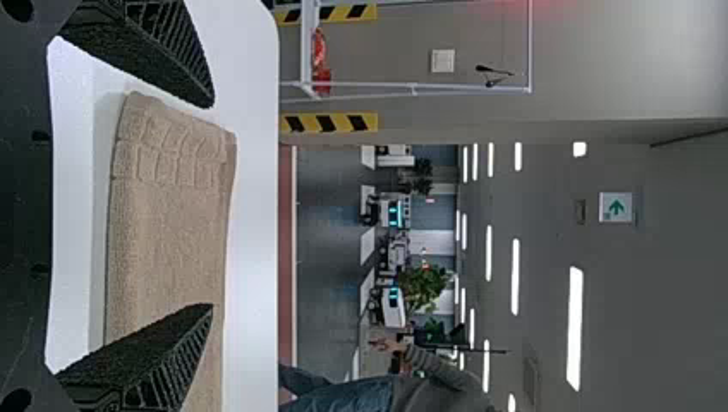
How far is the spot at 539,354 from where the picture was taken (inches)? Roughly 195.8 inches
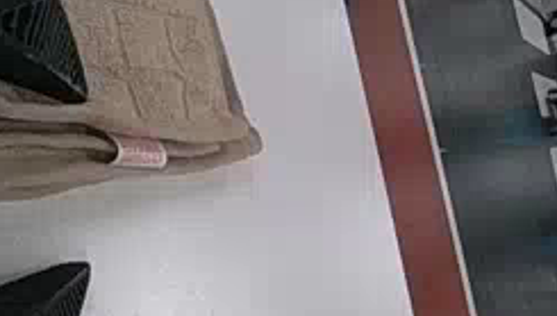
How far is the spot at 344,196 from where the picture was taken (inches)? Roughly 14.5 inches
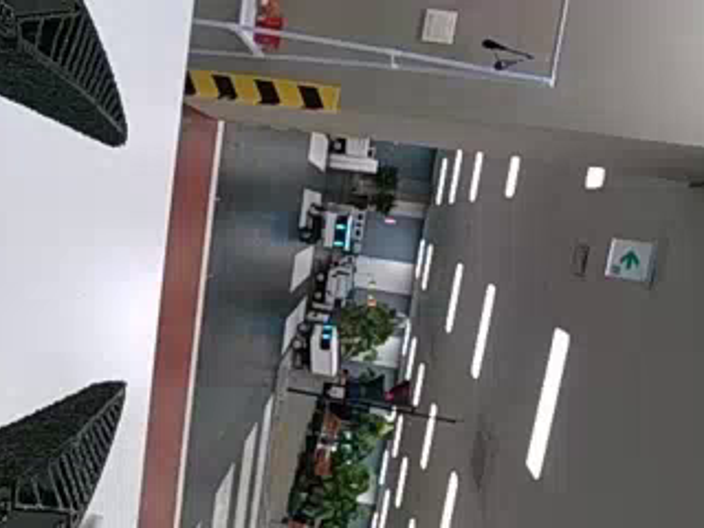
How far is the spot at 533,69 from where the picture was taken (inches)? Roughly 75.2 inches
